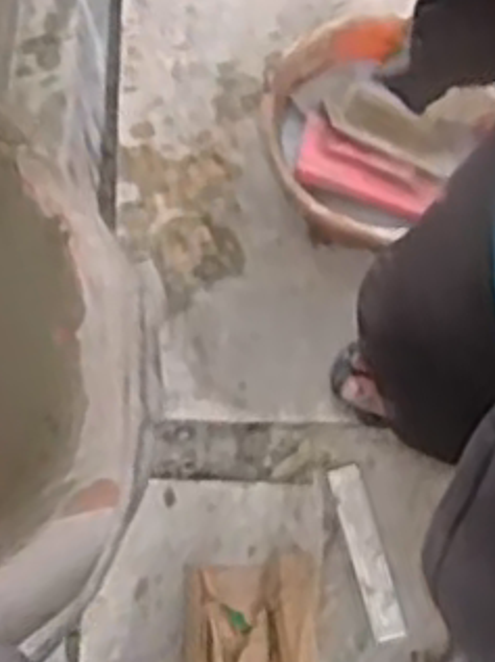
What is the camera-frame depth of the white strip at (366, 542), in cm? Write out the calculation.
Opposite edges: (340, 467), (393, 641)
Physical size across the line of sight ≈ 17.9 cm
Size in pixels = sqrt((393 - 340)^2 + (641 - 467)^2) = 182 px
Focal length ≈ 1280 px
Depth = focal length * physical size / size in pixels = 1280 * 17.9 / 182 = 125.9 cm
